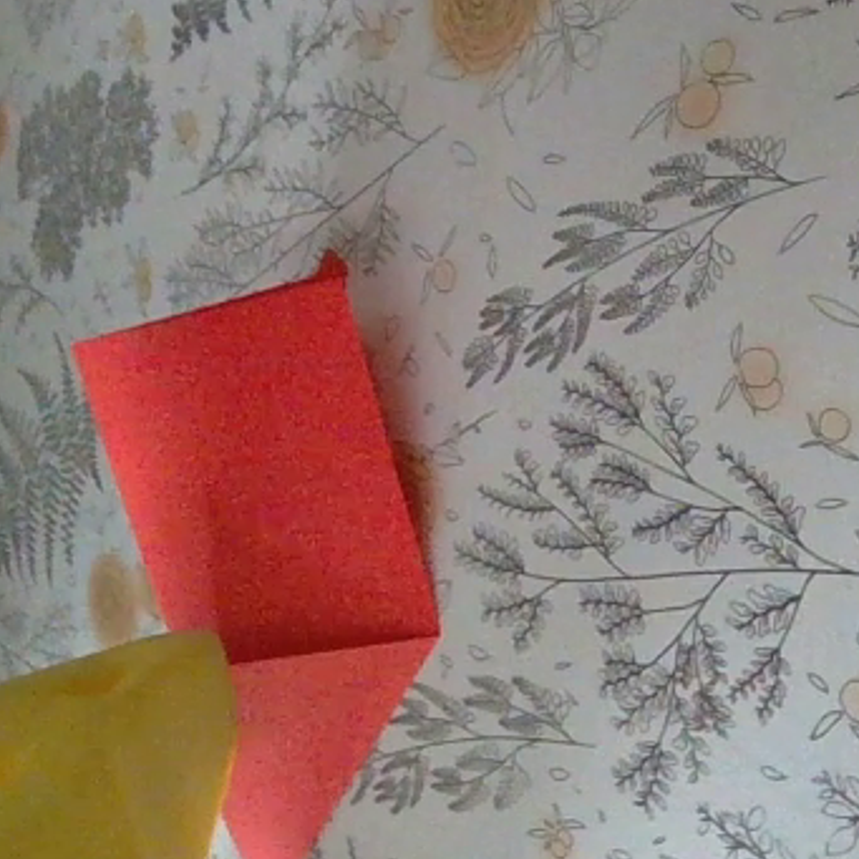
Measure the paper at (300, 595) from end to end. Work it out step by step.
Physical span ≈ 14.3 cm
Edges: (208, 308), (357, 771)
Span in the image = √((357 - 208)² + (771 - 308)²) = 486 px
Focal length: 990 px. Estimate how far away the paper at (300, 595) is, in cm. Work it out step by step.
Distance from the camera = focal length × physical span / span in the image = 990 × 14.3 / 486 = 29.1 cm
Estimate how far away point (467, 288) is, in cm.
26.8
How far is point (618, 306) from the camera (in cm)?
23.5
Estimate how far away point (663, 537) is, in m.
0.226
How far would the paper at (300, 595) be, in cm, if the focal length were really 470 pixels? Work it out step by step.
Distance from the camera = focal length × physical span / span in the image = 470 × 14.3 / 486 = 13.8 cm
